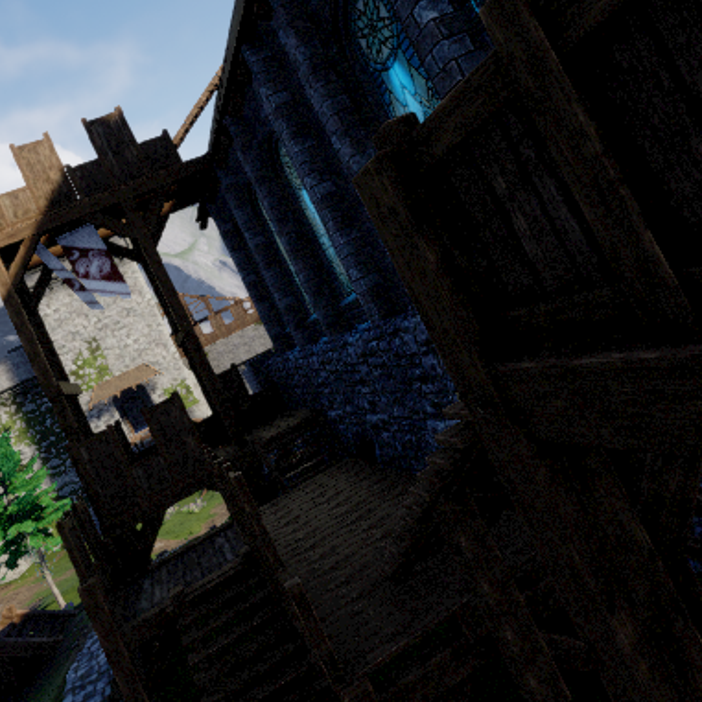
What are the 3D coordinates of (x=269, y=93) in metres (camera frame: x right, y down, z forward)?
(-1.55, -4.90, 10.64)

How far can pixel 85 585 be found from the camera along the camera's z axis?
10.5 meters

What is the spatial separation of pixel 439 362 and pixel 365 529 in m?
3.12

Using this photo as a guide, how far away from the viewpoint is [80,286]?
51.4 feet

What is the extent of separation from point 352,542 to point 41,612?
75.0 feet

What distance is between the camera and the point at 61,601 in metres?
29.8

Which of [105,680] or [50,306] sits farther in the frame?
[50,306]

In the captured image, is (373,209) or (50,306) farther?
(50,306)

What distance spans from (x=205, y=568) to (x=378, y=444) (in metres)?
4.33

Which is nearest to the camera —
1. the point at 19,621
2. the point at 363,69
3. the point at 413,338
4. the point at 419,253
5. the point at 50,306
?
the point at 419,253

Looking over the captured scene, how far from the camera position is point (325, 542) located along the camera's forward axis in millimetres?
10410

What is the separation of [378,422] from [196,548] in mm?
5382

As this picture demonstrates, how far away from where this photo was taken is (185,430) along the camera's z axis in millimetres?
15617

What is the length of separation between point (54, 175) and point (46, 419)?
38.3 metres

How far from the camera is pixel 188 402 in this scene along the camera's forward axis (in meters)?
48.5

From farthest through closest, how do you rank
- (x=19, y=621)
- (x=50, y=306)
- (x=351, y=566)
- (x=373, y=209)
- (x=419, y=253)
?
(x=50, y=306) > (x=19, y=621) > (x=351, y=566) > (x=373, y=209) > (x=419, y=253)

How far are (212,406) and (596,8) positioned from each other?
18156mm

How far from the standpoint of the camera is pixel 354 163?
894cm

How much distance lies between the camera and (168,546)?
110ft

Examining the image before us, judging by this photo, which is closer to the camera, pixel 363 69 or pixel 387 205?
pixel 387 205

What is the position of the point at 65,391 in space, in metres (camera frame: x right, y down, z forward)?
(-7.37, 1.04, 14.60)

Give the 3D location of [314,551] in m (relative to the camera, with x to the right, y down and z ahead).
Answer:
(-0.67, 3.30, 10.24)

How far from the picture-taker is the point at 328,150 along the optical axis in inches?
412
